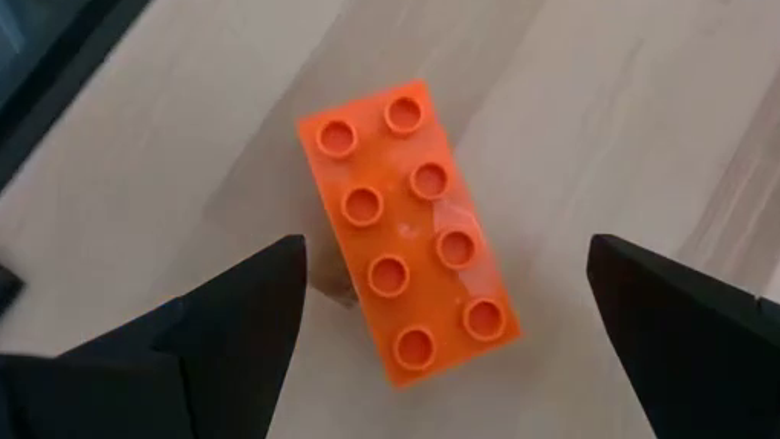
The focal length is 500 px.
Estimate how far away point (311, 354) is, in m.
0.123
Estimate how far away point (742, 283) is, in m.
0.134
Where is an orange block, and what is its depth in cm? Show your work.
Location: (439, 317)
Opposite edges: (358, 100), (458, 364)
Span in the image = √((458 − 358)² + (364 − 100)²) = 282 px
Actual span ≈ 6.0 cm
Depth = focal length × actual span ÷ span in the image = 500 × 6.0 ÷ 282 = 10.6 cm
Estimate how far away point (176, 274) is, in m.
0.124
